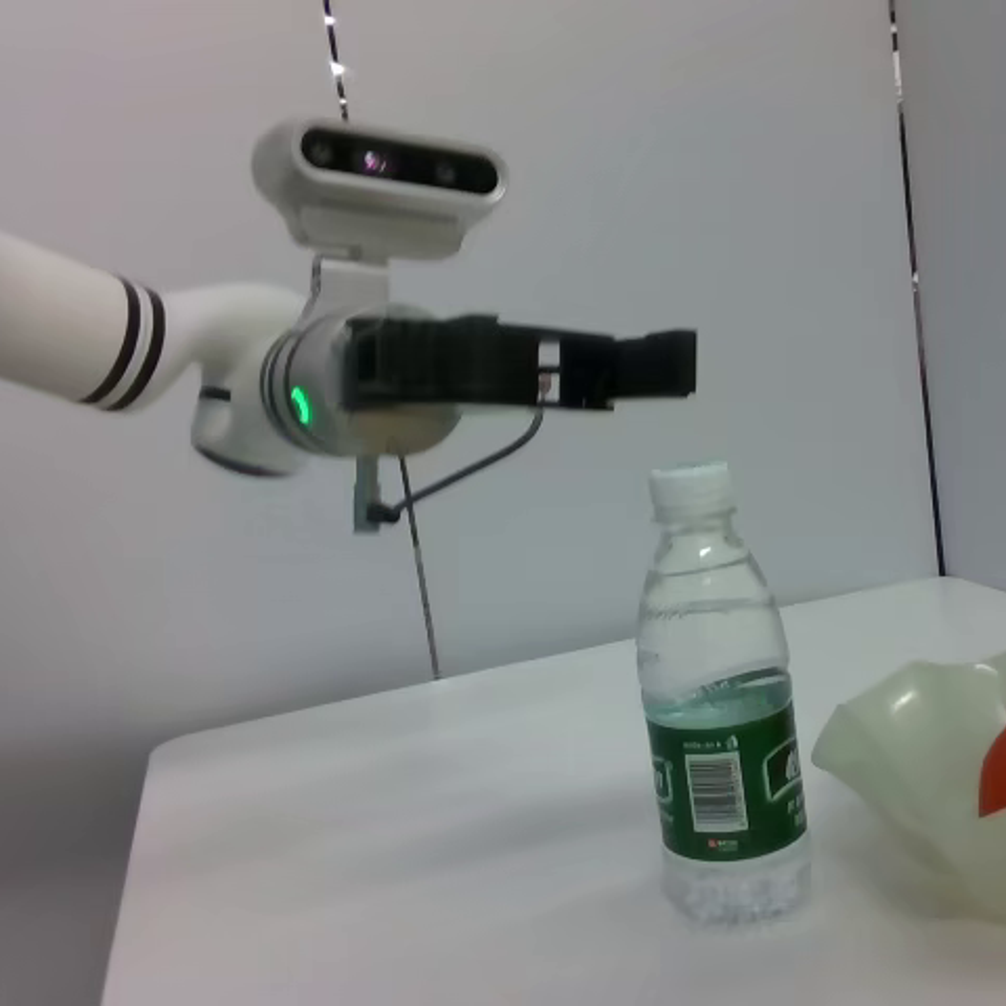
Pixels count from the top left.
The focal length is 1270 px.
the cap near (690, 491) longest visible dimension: 0.031 m
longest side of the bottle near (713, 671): 0.177 m
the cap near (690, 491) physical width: 0.020 m
